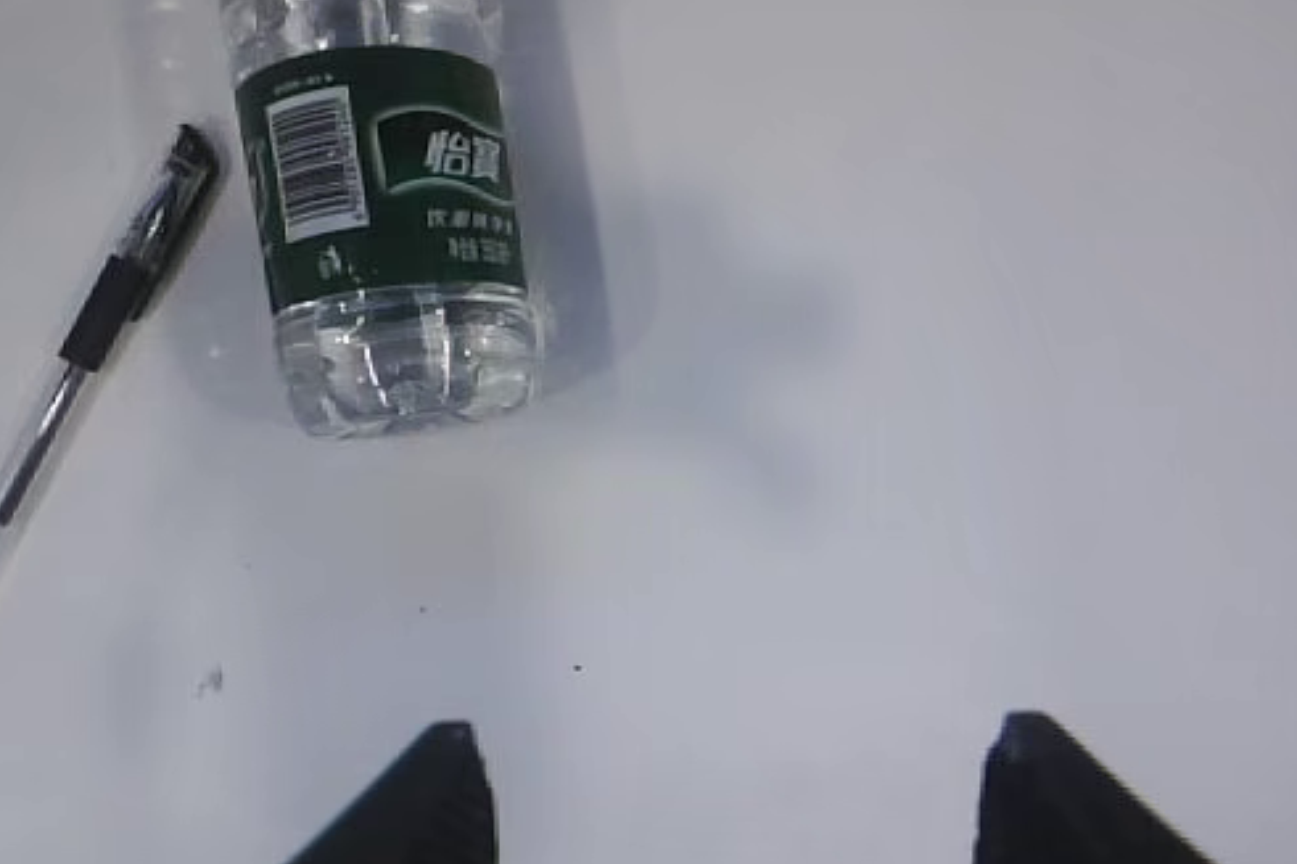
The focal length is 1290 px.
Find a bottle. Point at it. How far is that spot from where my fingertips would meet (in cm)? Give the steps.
Where the fingertips would meet: at (728, 755), depth ≈ 12.1 cm
Bottle: at (357, 3), depth ≈ 29.2 cm
Ahead = object depth − fingertip depth = 29.2 − 12.1 = 17.1 cm
Right of the fingertips ≈ -8.4 cm
Down from the fingertips ≈ -13.3 cm
Distance = √(ahead² + right² + down²) = √(17.1² + (-8.4)² + (-13.3)²) = 23.2 cm
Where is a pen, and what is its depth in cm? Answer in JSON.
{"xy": [165, 217], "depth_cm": 33.8}
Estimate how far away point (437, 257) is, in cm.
29.2
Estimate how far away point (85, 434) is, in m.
0.346
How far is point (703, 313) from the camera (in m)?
0.349
